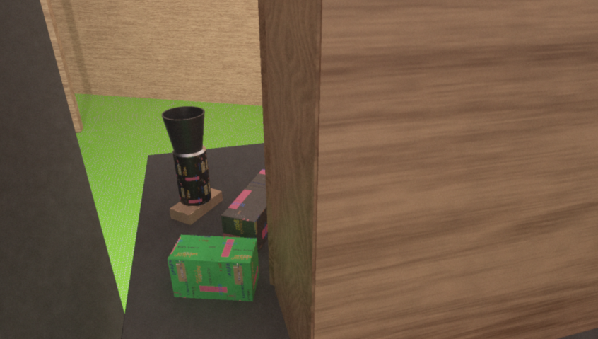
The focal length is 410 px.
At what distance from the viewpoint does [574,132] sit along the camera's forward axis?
41.1 cm

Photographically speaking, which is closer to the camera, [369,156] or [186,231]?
[369,156]

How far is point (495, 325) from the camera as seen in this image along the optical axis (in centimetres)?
52.8

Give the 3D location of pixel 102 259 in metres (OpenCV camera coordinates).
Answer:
(-0.572, 0.262, 1.182)

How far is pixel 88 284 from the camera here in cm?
101.7

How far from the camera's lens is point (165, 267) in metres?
0.722

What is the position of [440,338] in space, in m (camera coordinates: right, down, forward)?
(0.178, 0.212, 0.509)

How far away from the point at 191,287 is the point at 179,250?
0.205 feet

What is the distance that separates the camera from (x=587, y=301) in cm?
56.3

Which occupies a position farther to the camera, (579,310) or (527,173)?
(579,310)

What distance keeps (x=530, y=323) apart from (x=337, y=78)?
1.507 ft

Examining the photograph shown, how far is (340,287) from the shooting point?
0.421 metres

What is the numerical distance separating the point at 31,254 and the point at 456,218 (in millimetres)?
713

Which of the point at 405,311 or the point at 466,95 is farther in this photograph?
the point at 405,311

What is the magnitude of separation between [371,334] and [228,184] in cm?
59.9

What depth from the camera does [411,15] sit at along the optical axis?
310mm

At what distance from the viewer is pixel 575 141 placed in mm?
417
